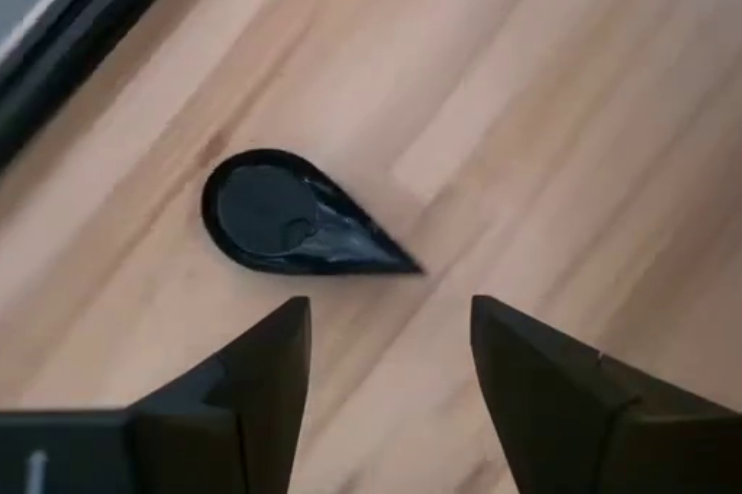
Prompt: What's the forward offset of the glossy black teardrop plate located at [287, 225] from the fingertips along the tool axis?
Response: Around 8.5 centimeters.

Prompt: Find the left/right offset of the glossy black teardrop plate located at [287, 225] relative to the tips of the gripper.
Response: 3.6 centimeters left.

